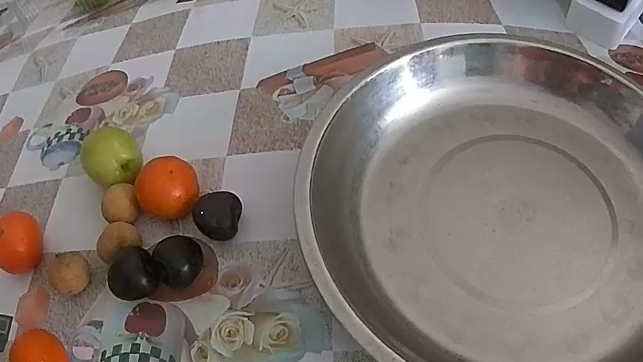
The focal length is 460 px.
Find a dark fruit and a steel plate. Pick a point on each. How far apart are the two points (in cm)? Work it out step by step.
Dark fruit: at (217, 211), depth ≈ 22.6 cm
Steel plate: at (505, 214), depth ≈ 23.8 cm
Gap in the image plane ≈ 15.2 cm
Depth gap = 23.8 − 22.6 = 1.2 cm
Distance = √(gap in the image plane² + depth gap²) = √(15.2² + 1.2²) = 15.2 cm
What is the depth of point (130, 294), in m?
0.210
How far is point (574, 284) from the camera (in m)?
0.215
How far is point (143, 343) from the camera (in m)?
0.209
